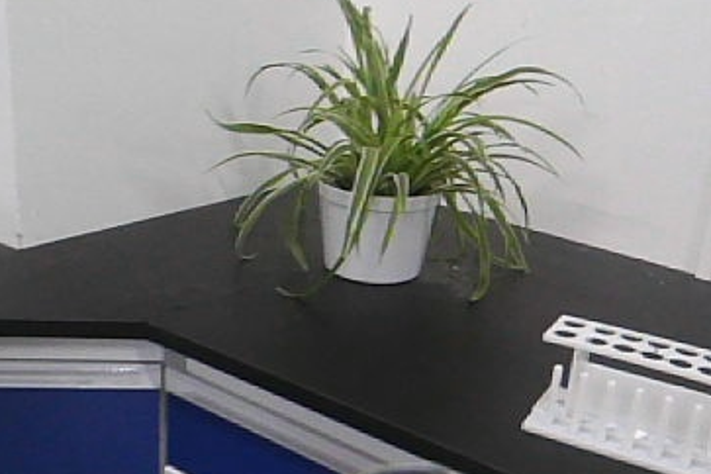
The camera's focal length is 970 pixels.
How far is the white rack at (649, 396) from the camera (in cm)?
99.2
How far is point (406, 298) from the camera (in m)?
1.269
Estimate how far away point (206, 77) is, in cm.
148.9
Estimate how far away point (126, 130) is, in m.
1.389
